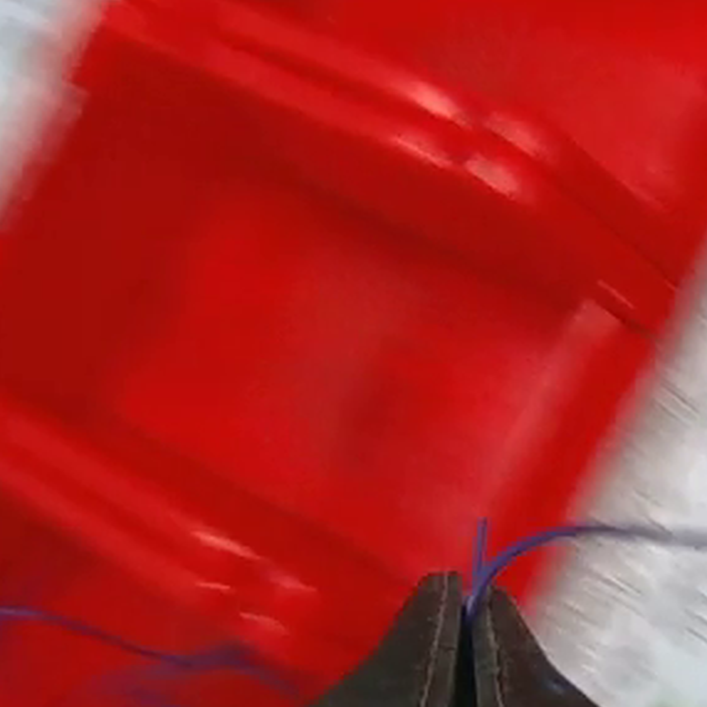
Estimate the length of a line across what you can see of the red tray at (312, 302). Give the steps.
True size ≈ 17.0 cm
Edges: (20, 179), (574, 486)
Apparent size = √((574 - 20)² + (486 - 179)²) = 633 px
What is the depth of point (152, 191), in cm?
29.8
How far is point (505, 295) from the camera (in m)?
0.30
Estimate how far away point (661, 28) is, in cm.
30.5
